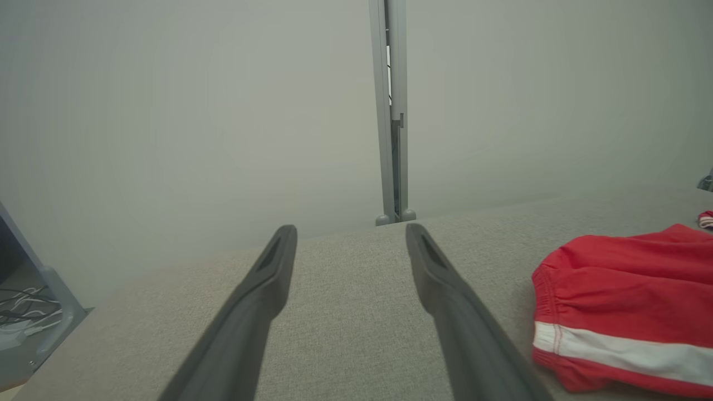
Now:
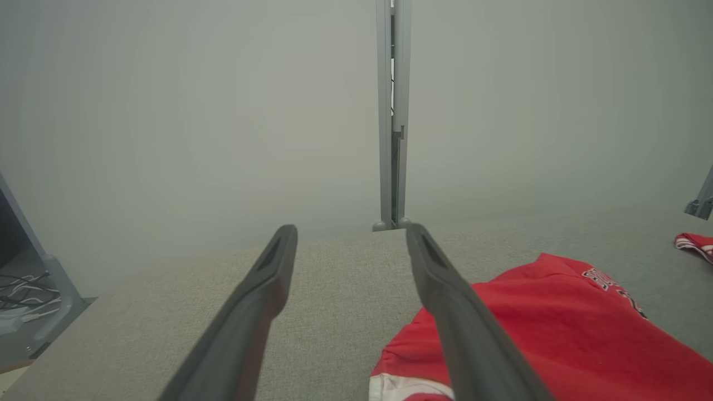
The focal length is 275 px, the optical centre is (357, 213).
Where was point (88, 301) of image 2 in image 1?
[88, 311]
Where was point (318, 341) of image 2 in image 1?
[324, 349]
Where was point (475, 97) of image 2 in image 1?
[477, 79]
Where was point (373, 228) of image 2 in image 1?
[376, 222]
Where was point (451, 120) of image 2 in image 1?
[452, 104]
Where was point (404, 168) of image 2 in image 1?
[405, 158]
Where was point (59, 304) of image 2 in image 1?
[61, 315]
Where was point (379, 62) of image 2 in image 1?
[373, 51]
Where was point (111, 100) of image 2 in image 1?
[97, 103]
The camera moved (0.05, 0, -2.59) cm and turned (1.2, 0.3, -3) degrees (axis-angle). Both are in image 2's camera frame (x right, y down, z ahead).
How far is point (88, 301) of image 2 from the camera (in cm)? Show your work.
In image 1: (88, 311)
Lens distortion: too large to triangulate
Depth by eye ~ 82.3 cm
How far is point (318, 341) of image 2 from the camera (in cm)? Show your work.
In image 1: (324, 349)
Lens distortion: small
Corrected for the turn = (324, 349) rotated by (-1.2, -0.3, 3) degrees = (315, 354)
Shift in y = 354 - 341 = 13 px
Pixels from centre = 354 - 213 = 141 px
Depth = (focal length * move down - pixels from centre * move ahead) / shift = (275 * 0 - 141 * (-2.59)) / 13 = (0 - (-365.19)) / 13 = 365.19 / 13 = 28.1 cm
